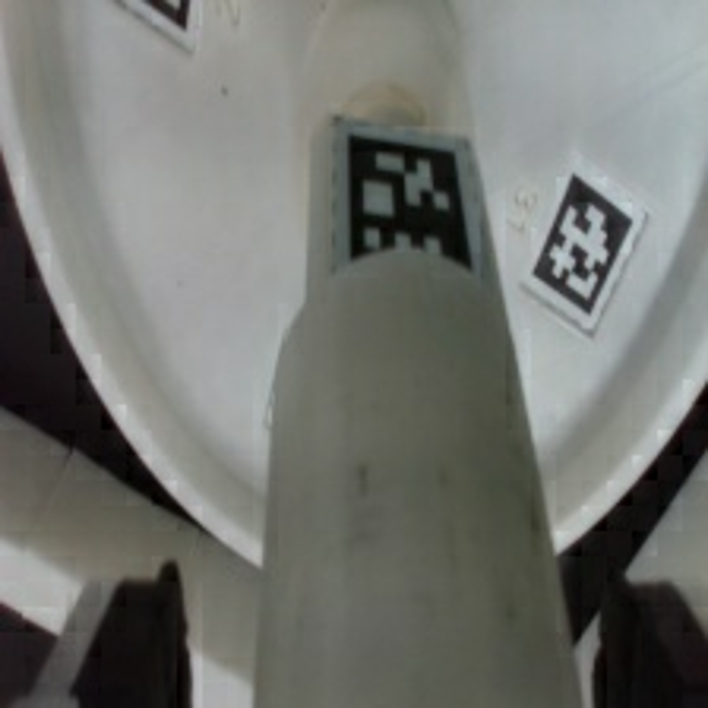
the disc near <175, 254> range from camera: 15.4 cm
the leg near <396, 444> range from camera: 6.0 cm
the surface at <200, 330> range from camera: 16.3 cm
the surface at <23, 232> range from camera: 15.9 cm
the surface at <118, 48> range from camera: 13.5 cm
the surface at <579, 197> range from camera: 14.1 cm
